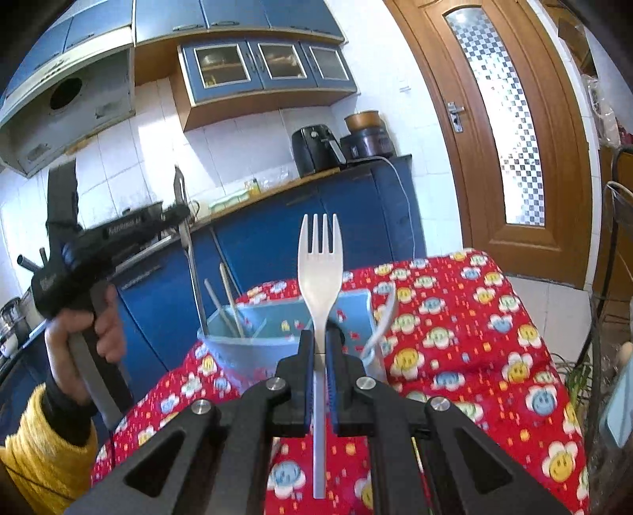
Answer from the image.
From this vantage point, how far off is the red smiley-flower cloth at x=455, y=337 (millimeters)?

254 millimeters

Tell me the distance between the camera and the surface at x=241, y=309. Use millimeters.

281 millimeters

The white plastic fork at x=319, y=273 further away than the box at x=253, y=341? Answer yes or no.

no

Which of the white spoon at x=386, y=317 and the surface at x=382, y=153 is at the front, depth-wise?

the white spoon at x=386, y=317

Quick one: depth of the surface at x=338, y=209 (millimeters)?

1054 millimeters

